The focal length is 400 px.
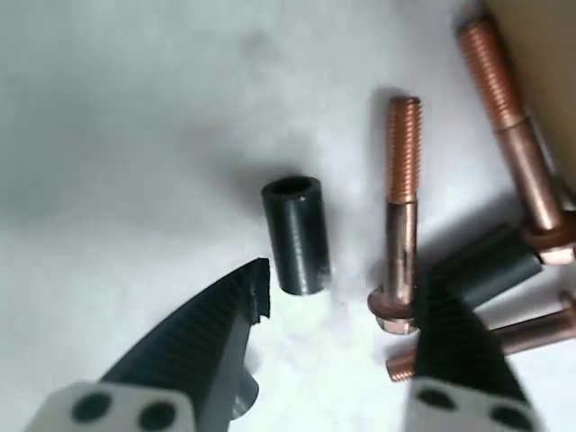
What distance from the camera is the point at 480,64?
0.105 metres

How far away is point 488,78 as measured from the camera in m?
0.106

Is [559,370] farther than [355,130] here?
Yes

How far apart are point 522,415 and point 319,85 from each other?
0.293ft

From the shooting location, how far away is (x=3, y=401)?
0.167 m

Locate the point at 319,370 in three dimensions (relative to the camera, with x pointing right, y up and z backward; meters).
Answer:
(0.009, -0.059, -0.157)

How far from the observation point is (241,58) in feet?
0.362

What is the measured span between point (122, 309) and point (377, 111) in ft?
0.364

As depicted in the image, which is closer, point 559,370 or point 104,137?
point 104,137

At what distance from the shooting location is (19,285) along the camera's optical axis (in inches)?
5.65

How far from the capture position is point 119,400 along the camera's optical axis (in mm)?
74

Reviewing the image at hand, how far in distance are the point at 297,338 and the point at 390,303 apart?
3.9cm

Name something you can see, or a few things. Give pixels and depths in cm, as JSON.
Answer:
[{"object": "short black sleeve", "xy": [295, 236], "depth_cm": 11.9}, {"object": "copper bolt", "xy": [402, 207], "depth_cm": 12.0}, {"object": "cardboard box", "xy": [550, 54], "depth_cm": 9.7}]

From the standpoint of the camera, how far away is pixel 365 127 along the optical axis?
0.118m

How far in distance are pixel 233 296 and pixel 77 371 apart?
0.294 feet

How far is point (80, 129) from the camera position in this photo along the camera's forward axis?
0.393ft

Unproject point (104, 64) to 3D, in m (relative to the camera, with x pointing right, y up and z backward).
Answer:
(-0.053, 0.042, -0.112)

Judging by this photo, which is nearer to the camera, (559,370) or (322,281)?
(322,281)
